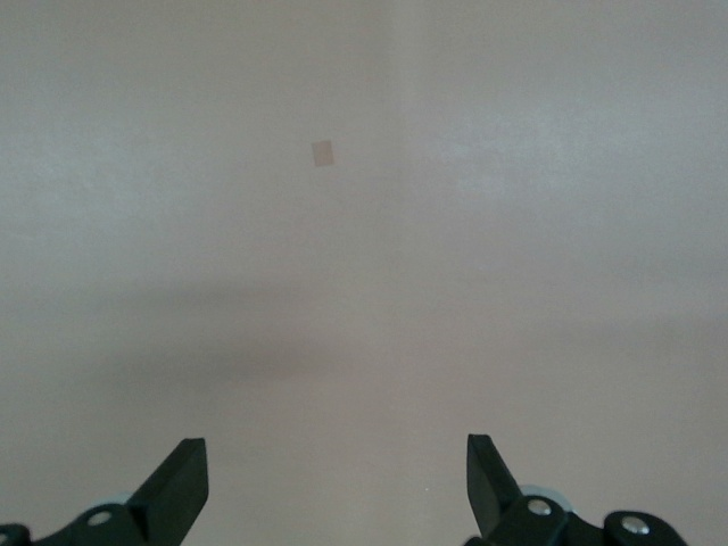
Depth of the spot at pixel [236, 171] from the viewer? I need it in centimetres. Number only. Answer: 54.2
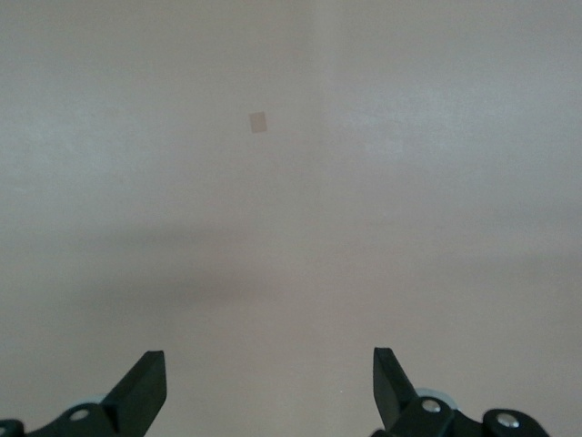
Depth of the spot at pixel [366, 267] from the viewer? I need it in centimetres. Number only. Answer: 57.6
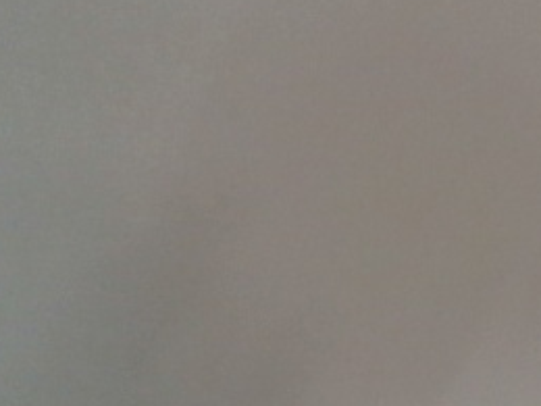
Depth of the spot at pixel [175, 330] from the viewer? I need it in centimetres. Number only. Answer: 46.8
